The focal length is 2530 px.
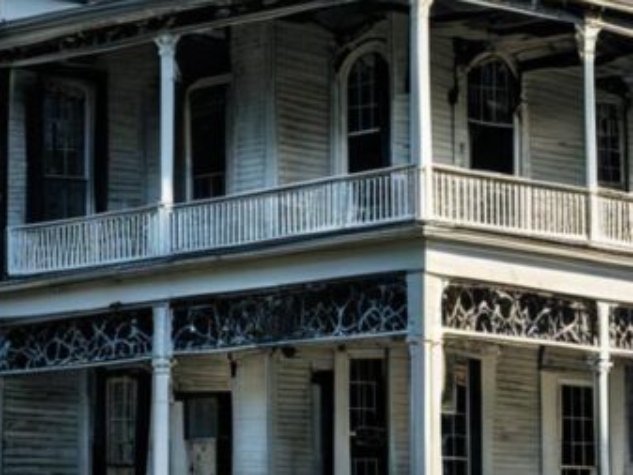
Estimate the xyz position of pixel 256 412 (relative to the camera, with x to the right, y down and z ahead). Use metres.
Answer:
(-0.64, 1.85, 26.71)

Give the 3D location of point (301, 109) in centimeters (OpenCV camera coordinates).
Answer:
(-16, -139, 2754)

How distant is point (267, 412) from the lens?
26.7 m

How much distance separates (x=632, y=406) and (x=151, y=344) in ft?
22.1

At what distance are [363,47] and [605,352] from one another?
4.89 meters

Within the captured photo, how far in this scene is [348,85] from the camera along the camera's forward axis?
2774 cm

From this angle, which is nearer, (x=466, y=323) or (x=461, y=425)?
(x=466, y=323)

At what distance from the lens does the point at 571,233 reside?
2474 centimetres

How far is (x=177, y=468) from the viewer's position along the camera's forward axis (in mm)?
27206

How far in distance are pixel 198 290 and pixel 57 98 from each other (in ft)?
13.7

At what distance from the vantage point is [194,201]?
2549cm

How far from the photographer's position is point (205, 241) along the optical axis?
82.5 ft

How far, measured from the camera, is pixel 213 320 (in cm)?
2508

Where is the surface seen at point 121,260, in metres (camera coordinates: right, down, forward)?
(-2.01, 0.23, 25.91)

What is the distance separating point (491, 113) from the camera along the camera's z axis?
94.8 ft

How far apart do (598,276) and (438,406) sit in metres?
2.67

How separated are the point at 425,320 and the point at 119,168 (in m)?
6.60

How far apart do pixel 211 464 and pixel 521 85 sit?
5705mm

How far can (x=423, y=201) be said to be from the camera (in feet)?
75.8
